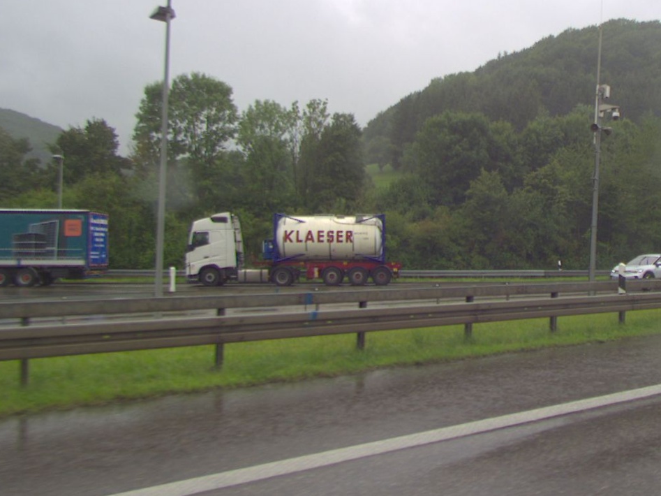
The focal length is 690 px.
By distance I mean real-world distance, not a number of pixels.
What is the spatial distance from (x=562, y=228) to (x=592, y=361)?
71397 millimetres

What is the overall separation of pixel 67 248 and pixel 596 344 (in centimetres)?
3387

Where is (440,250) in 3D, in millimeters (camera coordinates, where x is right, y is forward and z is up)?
(12087, 74713, -252)

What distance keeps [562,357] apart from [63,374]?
6.47 m

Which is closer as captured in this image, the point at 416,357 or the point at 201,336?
the point at 201,336

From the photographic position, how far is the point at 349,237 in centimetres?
3839

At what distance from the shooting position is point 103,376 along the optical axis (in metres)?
8.04

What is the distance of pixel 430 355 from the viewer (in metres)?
9.32

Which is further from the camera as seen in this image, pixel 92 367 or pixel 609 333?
pixel 609 333

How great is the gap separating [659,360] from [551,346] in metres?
1.90

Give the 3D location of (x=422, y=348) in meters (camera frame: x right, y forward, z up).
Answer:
(1.32, 9.81, -1.38)

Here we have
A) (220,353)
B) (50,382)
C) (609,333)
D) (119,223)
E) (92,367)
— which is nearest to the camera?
(50,382)

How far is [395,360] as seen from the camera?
356 inches

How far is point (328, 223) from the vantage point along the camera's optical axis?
127 ft

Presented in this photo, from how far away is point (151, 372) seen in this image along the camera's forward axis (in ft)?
26.3

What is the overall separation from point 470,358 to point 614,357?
2.01 meters

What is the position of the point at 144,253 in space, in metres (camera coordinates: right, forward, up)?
(-17.32, 70.90, -0.55)

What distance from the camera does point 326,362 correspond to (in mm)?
8860

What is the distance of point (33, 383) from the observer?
7.59 metres

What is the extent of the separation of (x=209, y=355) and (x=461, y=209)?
70.2 metres

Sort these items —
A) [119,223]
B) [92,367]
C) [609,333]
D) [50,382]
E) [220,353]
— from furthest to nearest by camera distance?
[119,223] > [609,333] > [220,353] > [92,367] > [50,382]

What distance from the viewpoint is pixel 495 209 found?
76014 millimetres
